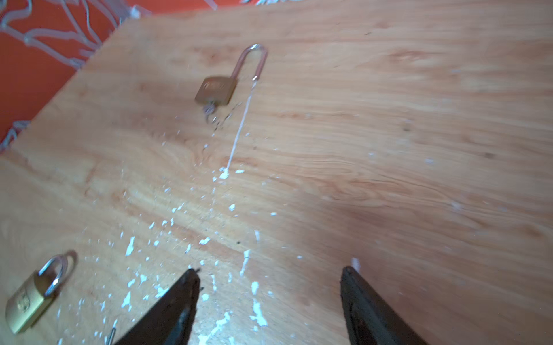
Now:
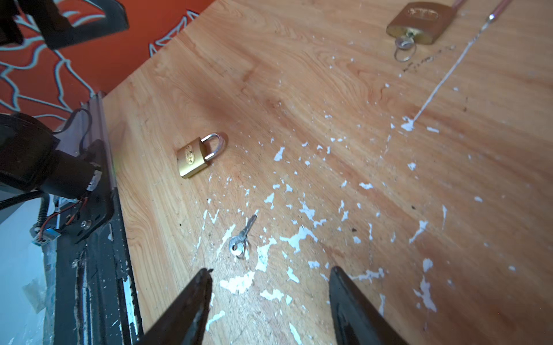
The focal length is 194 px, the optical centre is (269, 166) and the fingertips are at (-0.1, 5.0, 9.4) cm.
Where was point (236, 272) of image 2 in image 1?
out of view
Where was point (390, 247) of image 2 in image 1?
[229, 288]
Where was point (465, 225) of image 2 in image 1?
[270, 239]
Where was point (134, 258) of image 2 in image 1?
out of view
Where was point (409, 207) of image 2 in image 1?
[236, 244]
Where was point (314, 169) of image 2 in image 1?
[162, 246]
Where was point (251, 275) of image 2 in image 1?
out of view
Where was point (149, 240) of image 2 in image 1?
out of view
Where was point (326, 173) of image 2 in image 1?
[173, 245]
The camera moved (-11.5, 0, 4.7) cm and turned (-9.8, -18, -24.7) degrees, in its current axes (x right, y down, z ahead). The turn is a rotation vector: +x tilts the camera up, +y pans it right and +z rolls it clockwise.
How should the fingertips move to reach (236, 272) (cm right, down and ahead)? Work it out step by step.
Same point in image 1: out of view, so can't triangulate
Estimated depth: about 19.9 cm
Right of the camera: about -3.4 cm
Down from the camera: about 10.2 cm
Offset = (right, down, depth) - fingertips = (-3.4, 10.2, 19.9) - (-0.1, 5.0, 9.4) = (-3.3, 5.2, 10.5) cm
Between the fingers? no
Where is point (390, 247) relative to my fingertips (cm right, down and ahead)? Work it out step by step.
Same point in image 1: (229, 288)
Lens distortion: small
With the camera's turn undone = (229, 288) rotated by (9.8, 18, 24.7) degrees = (255, 230)
Disparity in x = 255 - 390 = -135 px
Pixels from centre = 255 - 269 = -14 px
Depth = (focal length * move right - pixels from centre * move ahead) / disparity = (194 * (-11.5) - (-14) * 4.7) / (-135) = (-2231 - (-65.8)) / (-135) = -2165.2 / (-135) = 16.0 cm
Right of the camera: about 9.9 cm
Down from the camera: about 6.3 cm
Offset = (right, down, depth) - fingertips = (9.9, 6.3, 16.0) - (-0.1, 5.0, 9.4) = (10.0, 1.3, 6.6) cm
Between the fingers? no
